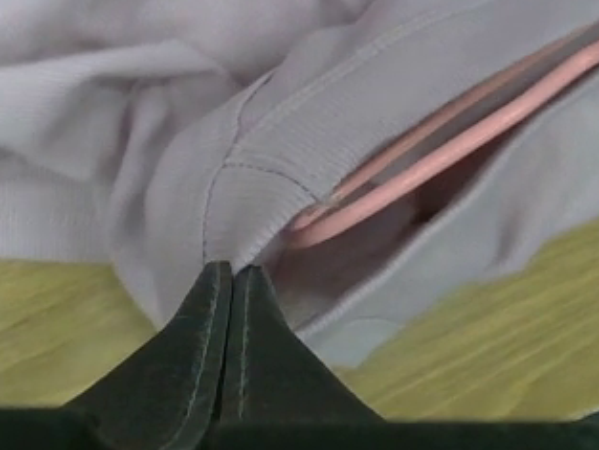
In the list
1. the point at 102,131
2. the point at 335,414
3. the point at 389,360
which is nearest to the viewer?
the point at 335,414

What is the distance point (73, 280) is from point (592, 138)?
0.175 meters

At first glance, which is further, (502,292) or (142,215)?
(502,292)

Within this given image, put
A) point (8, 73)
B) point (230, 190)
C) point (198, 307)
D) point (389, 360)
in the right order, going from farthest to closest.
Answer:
1. point (389, 360)
2. point (8, 73)
3. point (230, 190)
4. point (198, 307)

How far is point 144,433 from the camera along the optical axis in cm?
7.0

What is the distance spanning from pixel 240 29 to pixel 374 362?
0.140 m

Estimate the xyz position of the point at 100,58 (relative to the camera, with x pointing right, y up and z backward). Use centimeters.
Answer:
(-5.8, 4.9, -21.4)

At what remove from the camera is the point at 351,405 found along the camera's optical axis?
81 millimetres

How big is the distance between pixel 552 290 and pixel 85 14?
0.220m

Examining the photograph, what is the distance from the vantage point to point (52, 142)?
0.218m

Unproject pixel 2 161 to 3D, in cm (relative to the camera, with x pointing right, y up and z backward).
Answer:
(-9.4, 2.0, -23.1)

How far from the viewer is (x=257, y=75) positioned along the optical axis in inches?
9.72

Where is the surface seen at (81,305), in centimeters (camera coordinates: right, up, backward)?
(-7.6, -2.8, -25.9)

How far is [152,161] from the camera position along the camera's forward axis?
0.233 m

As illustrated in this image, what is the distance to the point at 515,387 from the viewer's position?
32.5 centimetres

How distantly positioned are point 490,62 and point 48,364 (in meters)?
0.177

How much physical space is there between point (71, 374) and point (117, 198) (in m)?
0.071

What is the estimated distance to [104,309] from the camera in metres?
0.262

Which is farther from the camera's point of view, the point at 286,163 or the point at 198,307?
the point at 286,163

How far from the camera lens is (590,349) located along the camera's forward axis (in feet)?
1.098

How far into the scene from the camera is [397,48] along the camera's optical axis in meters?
0.186

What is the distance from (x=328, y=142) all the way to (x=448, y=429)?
0.139 m

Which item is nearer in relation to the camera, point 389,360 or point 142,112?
point 142,112
